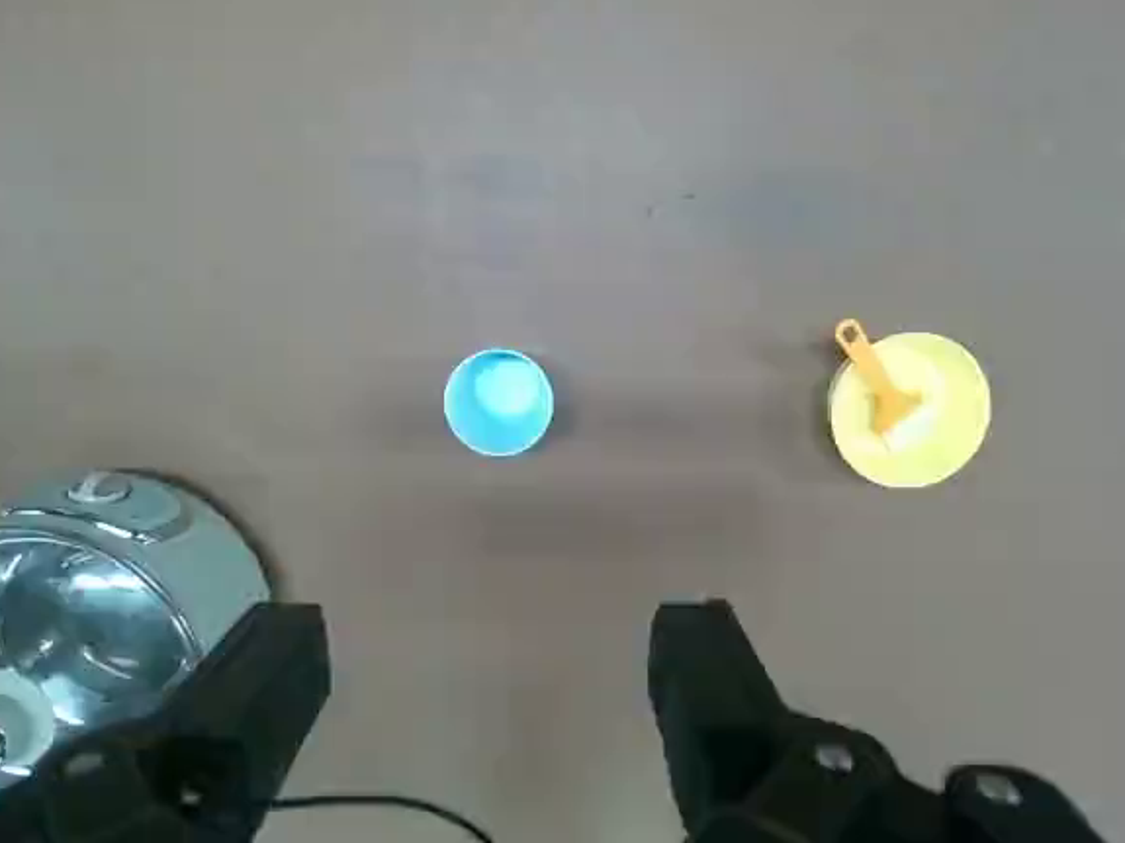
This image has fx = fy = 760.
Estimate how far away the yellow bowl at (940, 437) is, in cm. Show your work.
True span: about 11.7 cm
Edges: (910, 333), (910, 486)
Span in the image = 486 - 333 = 153 px
Distance from the camera = focal length * true span / span in the image = 760 * 11.7 / 153 = 58.1 cm
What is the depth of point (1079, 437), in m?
0.605
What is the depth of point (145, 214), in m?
0.599
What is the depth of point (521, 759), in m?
0.665
